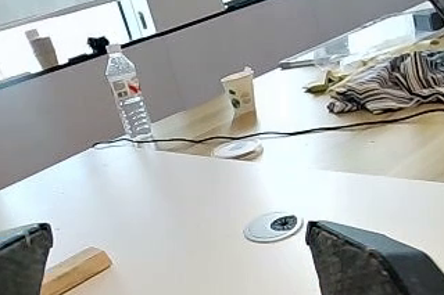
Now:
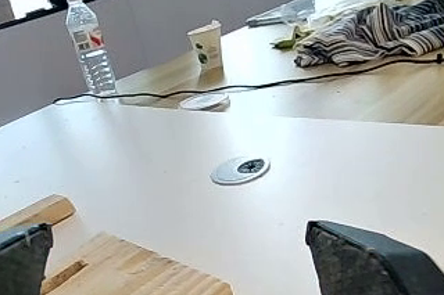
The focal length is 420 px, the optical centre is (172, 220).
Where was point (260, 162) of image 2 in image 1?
[293, 219]
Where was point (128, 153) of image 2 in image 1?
[163, 202]
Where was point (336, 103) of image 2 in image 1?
[370, 154]
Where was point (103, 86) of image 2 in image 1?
[139, 130]
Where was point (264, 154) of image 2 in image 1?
[297, 210]
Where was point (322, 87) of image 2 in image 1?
[356, 136]
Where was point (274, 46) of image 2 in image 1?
[306, 90]
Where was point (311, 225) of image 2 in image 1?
on the gripper
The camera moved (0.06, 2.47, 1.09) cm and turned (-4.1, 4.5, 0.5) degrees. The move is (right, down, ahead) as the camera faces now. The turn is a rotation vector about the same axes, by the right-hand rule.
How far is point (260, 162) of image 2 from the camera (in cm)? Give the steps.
Same point in image 1: (293, 219)
Lens distortion: small
Corrected for the turn = (293, 219) rotated by (4.1, -4.5, -0.5) degrees = (258, 188)
Parallax in y = 188 - 162 = 26 px
Pixels from centre = 188 - 220 = -32 px
Depth = (focal length · move down - pixels from centre · move ahead) / parallax = (420 · 2.47 - (-32) · 1.09) / 26 = (1037.4 - (-34.88)) / 26 = 1072.28 / 26 = 41.2 cm
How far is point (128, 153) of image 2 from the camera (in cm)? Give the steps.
Same point in image 1: (163, 202)
Lens distortion: small
Corrected for the turn = (163, 202) rotated by (4.1, -4.5, -0.5) degrees = (129, 172)
Parallax in y = 172 - 153 = 19 px
Pixels from centre = 172 - 220 = -48 px
Depth = (focal length · move down - pixels from centre · move ahead) / parallax = (420 · 2.47 - (-48) · 1.09) / 19 = (1037.4 - (-52.32)) / 19 = 1089.72 / 19 = 57.4 cm
